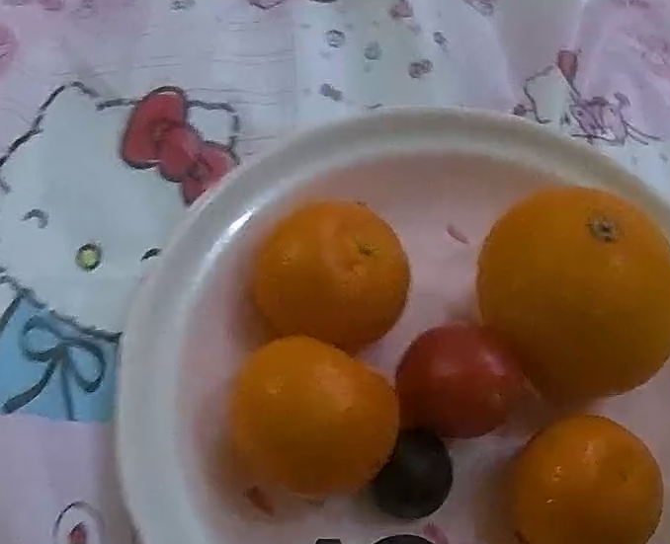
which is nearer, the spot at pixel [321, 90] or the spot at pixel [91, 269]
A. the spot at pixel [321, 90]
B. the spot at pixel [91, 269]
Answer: B.
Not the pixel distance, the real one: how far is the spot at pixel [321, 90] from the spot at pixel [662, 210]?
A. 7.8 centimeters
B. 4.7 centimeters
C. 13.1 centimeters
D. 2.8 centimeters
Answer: C.
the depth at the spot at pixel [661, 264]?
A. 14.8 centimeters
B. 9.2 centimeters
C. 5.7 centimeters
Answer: A.
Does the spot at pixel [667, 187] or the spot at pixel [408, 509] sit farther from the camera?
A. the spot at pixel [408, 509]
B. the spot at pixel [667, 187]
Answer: B.
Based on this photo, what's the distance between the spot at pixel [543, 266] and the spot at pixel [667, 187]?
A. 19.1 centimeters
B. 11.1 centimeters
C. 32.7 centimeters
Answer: B.
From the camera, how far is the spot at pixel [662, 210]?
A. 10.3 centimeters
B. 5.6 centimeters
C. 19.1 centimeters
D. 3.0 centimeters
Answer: C.
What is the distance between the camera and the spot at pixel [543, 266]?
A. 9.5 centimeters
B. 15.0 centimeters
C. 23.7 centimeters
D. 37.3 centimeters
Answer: B.
